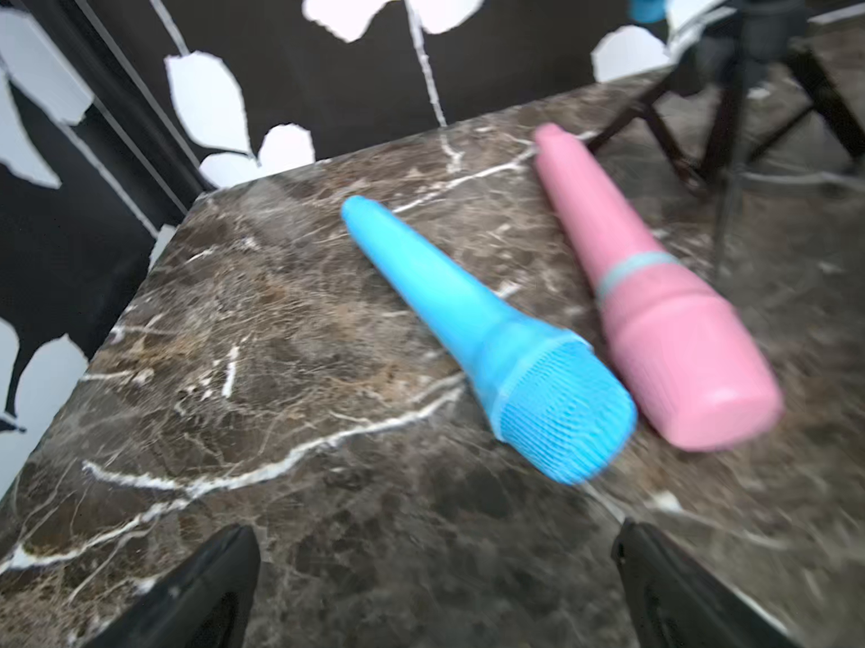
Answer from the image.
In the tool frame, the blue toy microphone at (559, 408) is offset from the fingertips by 1.7 in to the right, 0.2 in up and 1.6 in forward.
